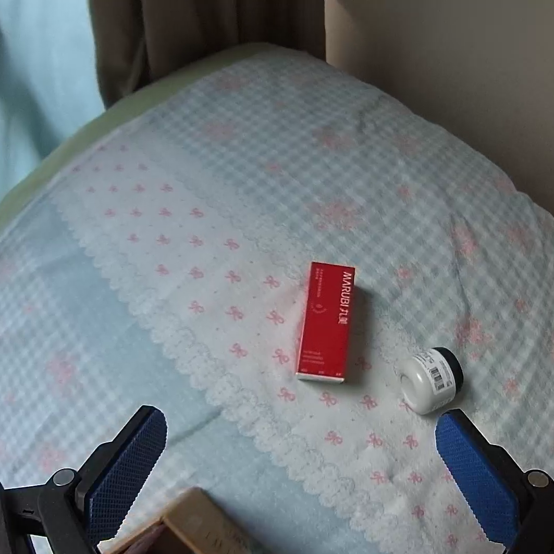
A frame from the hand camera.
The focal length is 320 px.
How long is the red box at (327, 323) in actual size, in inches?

about 4.2 in

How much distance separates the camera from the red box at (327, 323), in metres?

about 0.276 m

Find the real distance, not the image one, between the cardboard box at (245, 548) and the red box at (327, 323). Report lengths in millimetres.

about 214 mm

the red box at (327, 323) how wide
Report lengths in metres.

about 0.041 m

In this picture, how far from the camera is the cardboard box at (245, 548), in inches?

about 8.8 in

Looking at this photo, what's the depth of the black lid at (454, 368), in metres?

about 0.260 m

